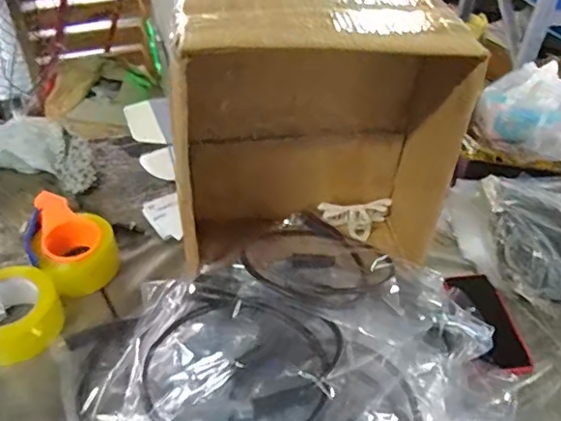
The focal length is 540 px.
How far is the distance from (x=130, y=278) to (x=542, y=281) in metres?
0.63

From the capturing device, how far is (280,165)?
84.6 cm

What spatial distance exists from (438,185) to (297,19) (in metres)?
0.31

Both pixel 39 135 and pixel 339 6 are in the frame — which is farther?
pixel 39 135

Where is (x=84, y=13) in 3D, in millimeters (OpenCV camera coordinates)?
(-779, -786, 2177)

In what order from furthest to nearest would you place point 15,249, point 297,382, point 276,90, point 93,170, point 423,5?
point 93,170
point 15,249
point 276,90
point 423,5
point 297,382

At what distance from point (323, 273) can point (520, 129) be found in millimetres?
519

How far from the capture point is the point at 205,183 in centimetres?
82.1

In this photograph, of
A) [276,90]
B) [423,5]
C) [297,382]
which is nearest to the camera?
[297,382]

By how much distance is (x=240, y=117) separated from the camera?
0.77 m

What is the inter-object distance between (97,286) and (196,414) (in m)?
0.34

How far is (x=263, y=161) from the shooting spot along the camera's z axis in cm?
83.4

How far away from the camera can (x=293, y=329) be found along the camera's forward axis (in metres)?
0.64

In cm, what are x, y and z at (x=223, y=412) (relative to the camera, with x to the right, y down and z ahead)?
(-5.7, 20.3, 54.6)

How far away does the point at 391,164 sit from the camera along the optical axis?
87.4 centimetres

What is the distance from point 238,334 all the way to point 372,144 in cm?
38.2

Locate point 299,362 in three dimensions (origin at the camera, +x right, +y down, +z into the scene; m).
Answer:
(0.022, 0.169, 0.602)

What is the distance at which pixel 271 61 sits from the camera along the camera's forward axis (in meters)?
0.72

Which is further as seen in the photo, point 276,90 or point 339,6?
point 276,90

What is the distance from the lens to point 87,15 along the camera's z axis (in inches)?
86.46

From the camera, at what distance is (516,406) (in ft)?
2.28

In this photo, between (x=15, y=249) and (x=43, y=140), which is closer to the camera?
(x=15, y=249)

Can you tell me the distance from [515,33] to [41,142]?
2295 mm
